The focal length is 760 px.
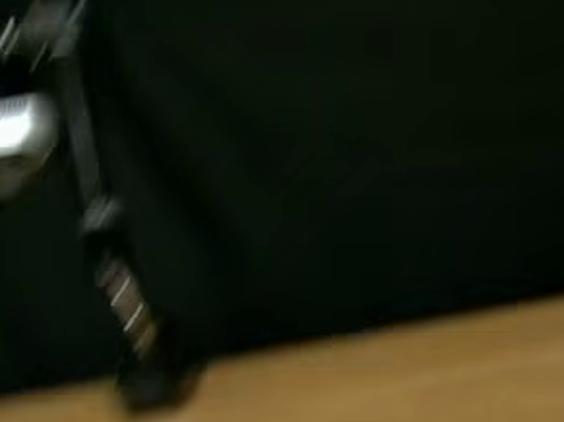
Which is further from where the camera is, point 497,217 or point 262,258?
point 262,258

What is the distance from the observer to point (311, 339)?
2.330 feet

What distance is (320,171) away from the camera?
659 mm

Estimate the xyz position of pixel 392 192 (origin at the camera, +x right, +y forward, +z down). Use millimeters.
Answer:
(98, 658, -16)

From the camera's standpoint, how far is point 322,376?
591 mm

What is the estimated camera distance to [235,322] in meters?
0.73

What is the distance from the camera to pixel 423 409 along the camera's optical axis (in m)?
0.53

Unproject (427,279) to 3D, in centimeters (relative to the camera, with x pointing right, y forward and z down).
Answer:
(13.6, 69.2, 6.4)

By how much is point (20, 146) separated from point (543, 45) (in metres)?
0.39

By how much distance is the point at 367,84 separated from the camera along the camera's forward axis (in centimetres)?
61.6

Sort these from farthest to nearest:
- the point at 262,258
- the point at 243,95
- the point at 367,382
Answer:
the point at 262,258 → the point at 243,95 → the point at 367,382

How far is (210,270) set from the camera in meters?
0.72

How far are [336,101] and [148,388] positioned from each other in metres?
0.27

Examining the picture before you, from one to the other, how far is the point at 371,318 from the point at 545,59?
28.5 cm

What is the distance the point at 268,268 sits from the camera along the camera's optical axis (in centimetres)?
70.9

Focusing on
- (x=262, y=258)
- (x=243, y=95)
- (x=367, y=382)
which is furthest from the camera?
(x=262, y=258)

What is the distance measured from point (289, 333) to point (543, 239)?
9.92 inches

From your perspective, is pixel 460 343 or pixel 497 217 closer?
pixel 460 343

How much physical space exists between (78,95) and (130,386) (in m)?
0.23

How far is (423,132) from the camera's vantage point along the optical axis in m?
0.63

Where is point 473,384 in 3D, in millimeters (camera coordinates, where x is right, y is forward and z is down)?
(142, 540, 129)

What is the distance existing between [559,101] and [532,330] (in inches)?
7.43

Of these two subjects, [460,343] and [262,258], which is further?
[262,258]
